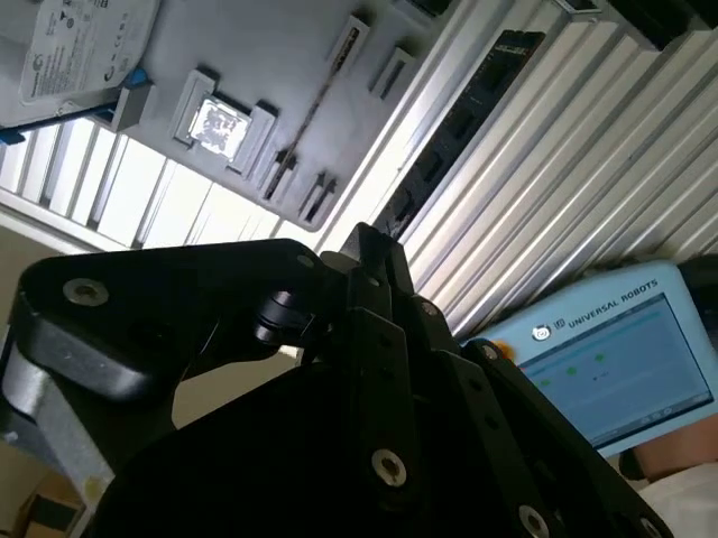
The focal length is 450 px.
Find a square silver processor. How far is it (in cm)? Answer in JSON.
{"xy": [220, 126], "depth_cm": 32.1}
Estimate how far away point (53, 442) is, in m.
0.07
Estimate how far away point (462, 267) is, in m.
0.40
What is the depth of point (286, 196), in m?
0.36
